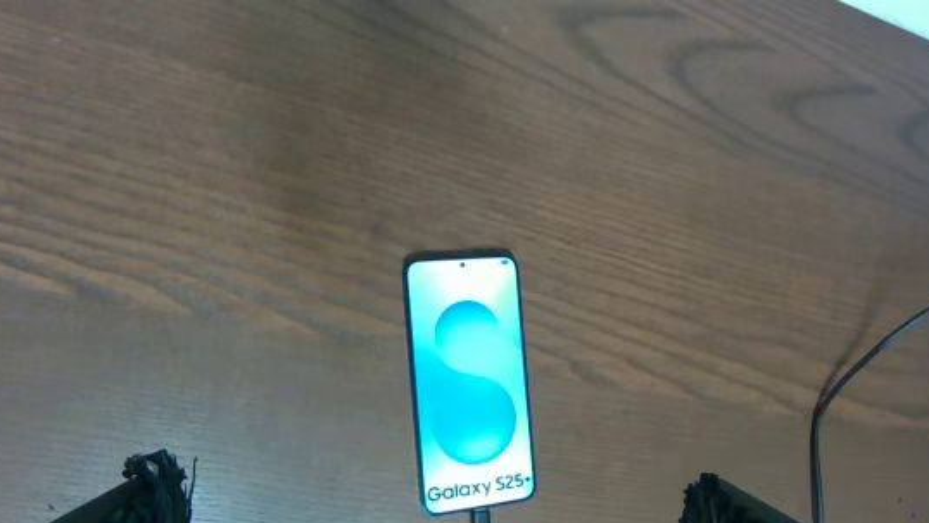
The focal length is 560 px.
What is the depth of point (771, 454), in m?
0.427
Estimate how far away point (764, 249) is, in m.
0.435
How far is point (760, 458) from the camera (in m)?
0.424
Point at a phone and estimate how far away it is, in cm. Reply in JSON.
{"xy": [461, 283], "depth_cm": 35.5}
